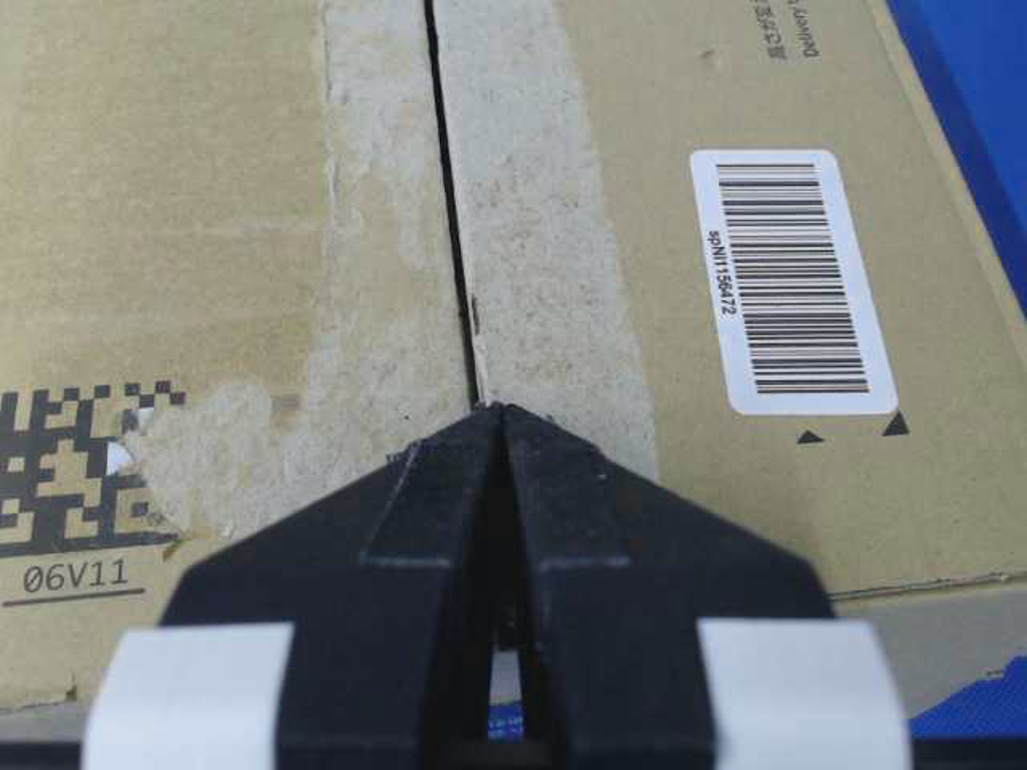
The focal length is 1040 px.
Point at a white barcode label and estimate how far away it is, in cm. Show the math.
Position in the image: (795, 278)
Edges: (710, 296), (866, 270)
Span in the image = sqrt((866 - 710)**2 + (296 - 270)**2) = 158 px
True span ~ 3.0 cm
Depth = focal length * true span / span in the image = 1040 * 3.0 / 158 = 19.7 cm
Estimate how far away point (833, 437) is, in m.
0.18
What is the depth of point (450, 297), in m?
0.19
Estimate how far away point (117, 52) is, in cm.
22.2
